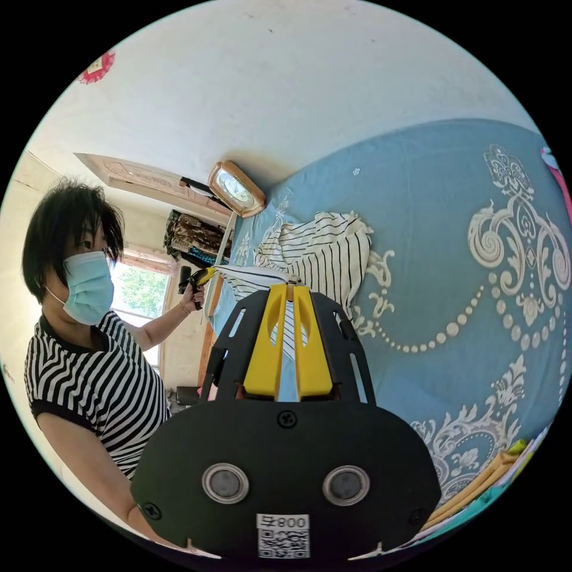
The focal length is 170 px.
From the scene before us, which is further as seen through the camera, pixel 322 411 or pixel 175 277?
pixel 175 277

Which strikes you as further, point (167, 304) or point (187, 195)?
point (167, 304)

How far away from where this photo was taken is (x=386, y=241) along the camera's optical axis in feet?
1.125

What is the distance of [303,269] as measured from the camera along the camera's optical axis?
55.5cm

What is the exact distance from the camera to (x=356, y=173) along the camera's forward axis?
0.438m

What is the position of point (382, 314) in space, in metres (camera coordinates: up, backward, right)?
(-0.050, -0.324, 0.205)

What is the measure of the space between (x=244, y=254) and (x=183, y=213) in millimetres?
2109

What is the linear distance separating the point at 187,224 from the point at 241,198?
1.770 metres

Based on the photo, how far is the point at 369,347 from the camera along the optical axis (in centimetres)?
33.1

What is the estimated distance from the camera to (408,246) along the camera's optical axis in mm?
299

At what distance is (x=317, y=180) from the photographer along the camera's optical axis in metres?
0.603

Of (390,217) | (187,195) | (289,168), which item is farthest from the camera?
(187,195)

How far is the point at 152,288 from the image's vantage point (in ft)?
9.896

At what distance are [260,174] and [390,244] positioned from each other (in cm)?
93.6

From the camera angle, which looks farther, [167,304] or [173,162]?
[167,304]

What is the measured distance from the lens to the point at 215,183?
3.348 feet

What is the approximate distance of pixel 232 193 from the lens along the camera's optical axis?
43.06 inches

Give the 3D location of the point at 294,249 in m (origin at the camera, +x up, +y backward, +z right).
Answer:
(0.162, -0.630, 0.027)

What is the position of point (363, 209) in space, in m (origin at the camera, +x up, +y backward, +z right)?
(0.231, -0.410, 0.212)

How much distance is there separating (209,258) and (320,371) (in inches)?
122.98

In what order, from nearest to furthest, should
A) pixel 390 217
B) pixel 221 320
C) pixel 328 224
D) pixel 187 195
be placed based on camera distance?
pixel 390 217, pixel 328 224, pixel 221 320, pixel 187 195

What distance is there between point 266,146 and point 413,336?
938 millimetres

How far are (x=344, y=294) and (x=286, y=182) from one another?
2.576ft
